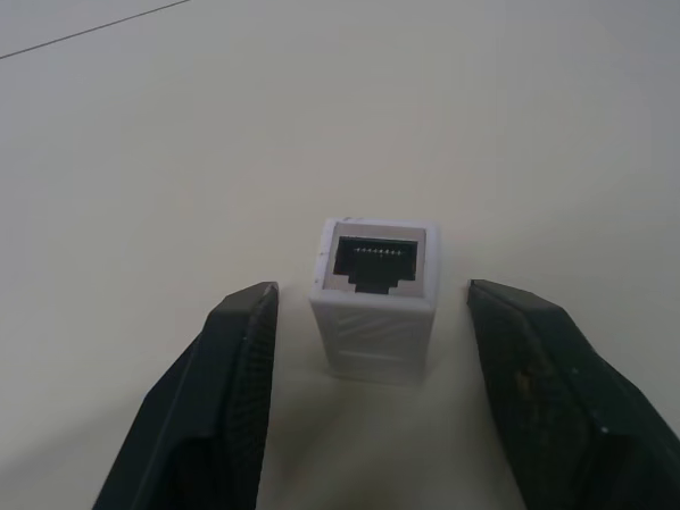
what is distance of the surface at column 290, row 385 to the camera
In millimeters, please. 98 millimeters
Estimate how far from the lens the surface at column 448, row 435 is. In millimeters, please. 89 millimeters
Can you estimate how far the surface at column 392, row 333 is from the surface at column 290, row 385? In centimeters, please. 3 centimeters
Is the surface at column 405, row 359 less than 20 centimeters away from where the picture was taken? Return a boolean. true
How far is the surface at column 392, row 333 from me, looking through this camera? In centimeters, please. 8 centimeters
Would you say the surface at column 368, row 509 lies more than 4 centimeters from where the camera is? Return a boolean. true
